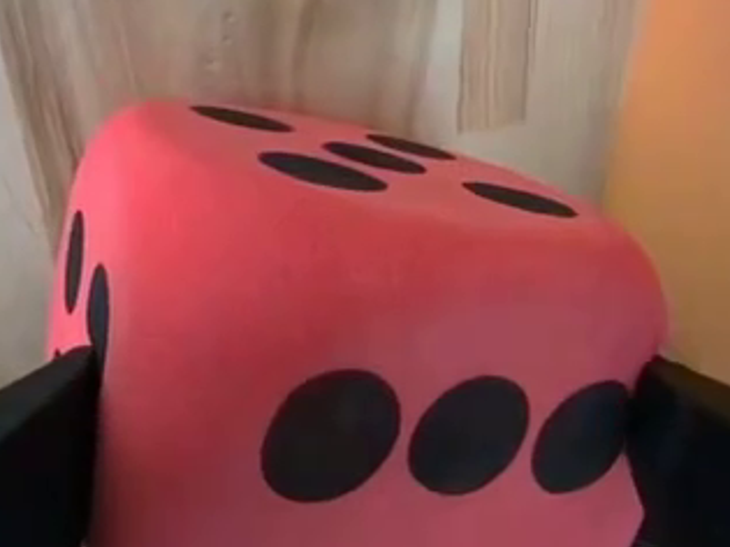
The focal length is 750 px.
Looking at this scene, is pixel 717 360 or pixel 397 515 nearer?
pixel 397 515

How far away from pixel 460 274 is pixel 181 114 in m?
0.05

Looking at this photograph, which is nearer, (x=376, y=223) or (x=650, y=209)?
(x=376, y=223)

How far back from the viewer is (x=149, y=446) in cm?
8.1

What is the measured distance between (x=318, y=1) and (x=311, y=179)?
0.146 ft

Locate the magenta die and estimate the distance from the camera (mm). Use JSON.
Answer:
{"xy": [346, 399], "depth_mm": 81}

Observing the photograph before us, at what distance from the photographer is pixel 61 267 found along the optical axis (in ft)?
0.40

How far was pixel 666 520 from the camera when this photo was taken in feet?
0.32

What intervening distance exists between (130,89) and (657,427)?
0.293ft

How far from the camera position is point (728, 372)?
146 millimetres

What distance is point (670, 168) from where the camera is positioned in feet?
0.48

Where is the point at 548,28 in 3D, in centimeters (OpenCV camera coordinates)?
(3.2, -4.3, 13.3)

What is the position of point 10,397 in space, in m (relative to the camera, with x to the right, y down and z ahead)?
(-0.042, 0.015, 0.084)

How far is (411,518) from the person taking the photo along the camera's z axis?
0.298 ft

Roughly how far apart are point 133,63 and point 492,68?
0.204 ft

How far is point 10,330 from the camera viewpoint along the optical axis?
5.23 inches

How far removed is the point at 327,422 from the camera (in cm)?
8.1

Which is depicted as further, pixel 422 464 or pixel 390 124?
pixel 390 124
